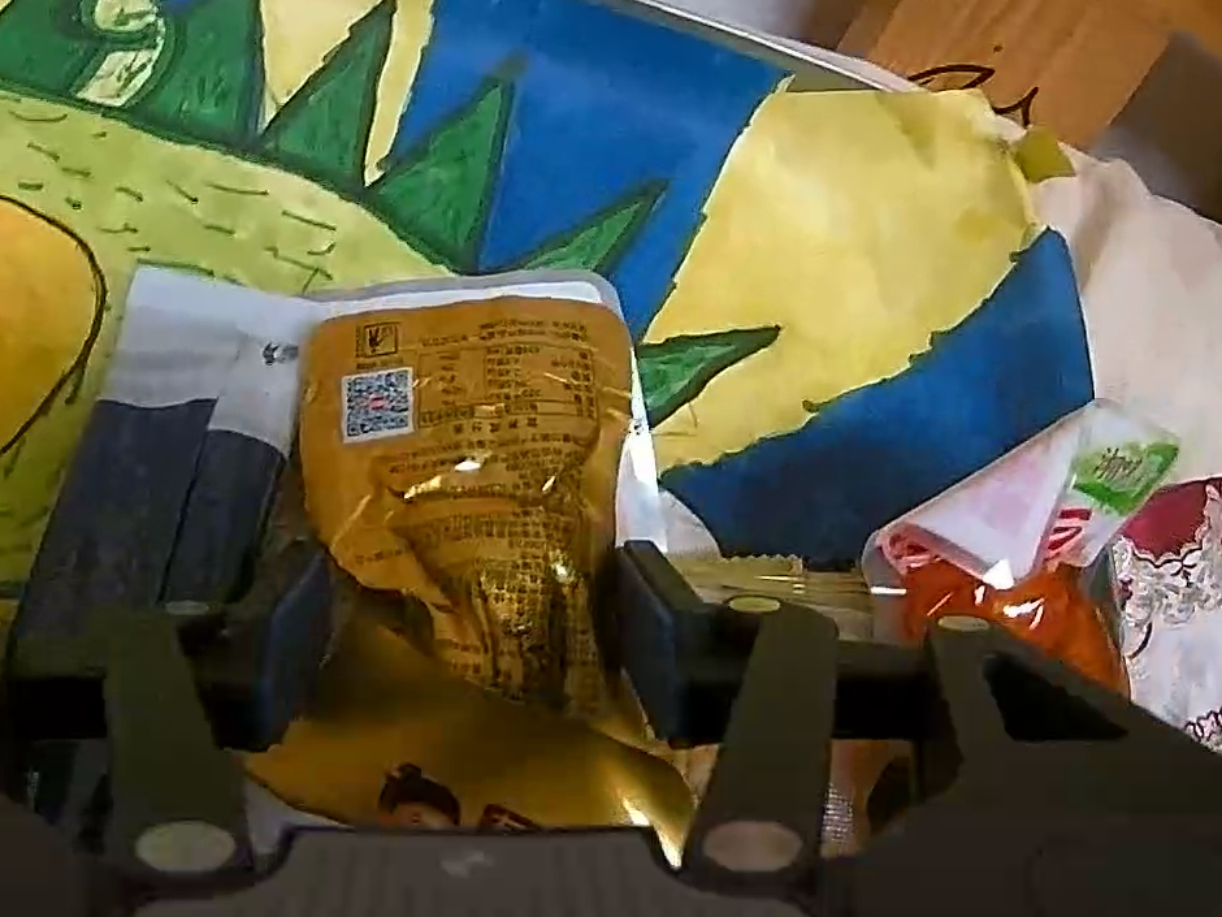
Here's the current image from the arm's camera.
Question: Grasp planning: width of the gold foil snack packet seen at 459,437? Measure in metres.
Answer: 0.052 metres

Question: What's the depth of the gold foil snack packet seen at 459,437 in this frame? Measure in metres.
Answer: 0.160 metres

